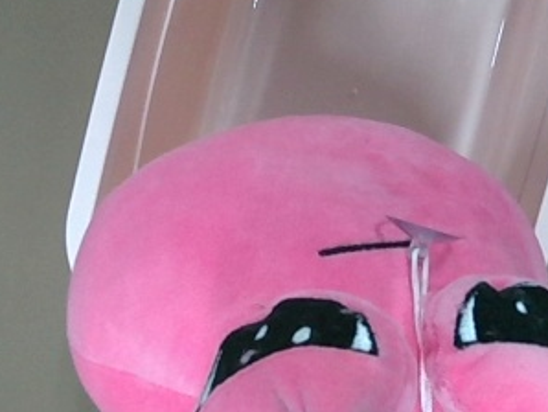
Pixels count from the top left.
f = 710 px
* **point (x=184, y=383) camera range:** 21.7 cm
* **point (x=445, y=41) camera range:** 48.0 cm
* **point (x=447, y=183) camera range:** 23.7 cm
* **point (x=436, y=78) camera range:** 48.2 cm
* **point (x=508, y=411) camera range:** 18.3 cm
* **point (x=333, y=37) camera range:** 48.8 cm
